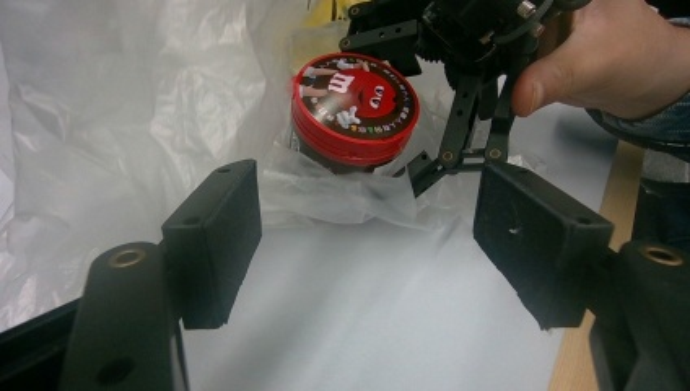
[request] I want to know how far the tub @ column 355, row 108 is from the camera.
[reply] 0.171 meters
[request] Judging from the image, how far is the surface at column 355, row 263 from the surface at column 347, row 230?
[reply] 0.022 meters
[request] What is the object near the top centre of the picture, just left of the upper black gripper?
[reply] It is a round container with a red lid that has an M&M's design on it.
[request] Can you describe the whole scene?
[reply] Two black gripper jaws frame the view from the left and right, over a pale surface partly covered with crumpled translucent plastic. Near the top, a round container with a red and dark printed lid sits in the plastic next to a second black gripper. A person's hand reaches in from the upper right to hold that gripper.
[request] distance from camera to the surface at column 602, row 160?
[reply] 0.313 meters
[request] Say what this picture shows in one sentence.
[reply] A hand holds a black mechanical gripper beside a round red-lidded container on clear plastic, seen from between the jaws of another gripper.
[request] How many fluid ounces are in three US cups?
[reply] There are 24 US fluid ounces in three US cups.
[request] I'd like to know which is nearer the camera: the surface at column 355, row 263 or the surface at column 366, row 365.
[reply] the surface at column 366, row 365
